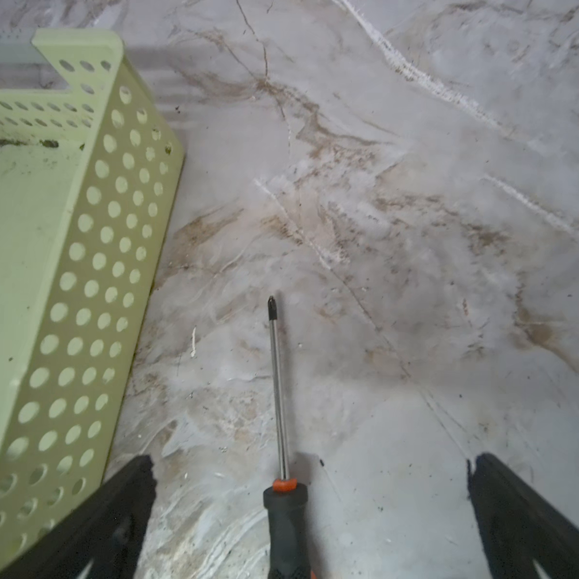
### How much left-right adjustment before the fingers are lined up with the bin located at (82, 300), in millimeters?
Left: 125 millimeters

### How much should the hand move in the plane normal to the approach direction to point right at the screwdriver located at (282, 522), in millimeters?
Left: 18 millimeters; down: 92 millimeters

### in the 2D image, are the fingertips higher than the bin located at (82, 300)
No

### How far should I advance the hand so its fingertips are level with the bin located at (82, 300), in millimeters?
89 millimeters

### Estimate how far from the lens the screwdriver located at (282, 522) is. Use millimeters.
171 millimeters

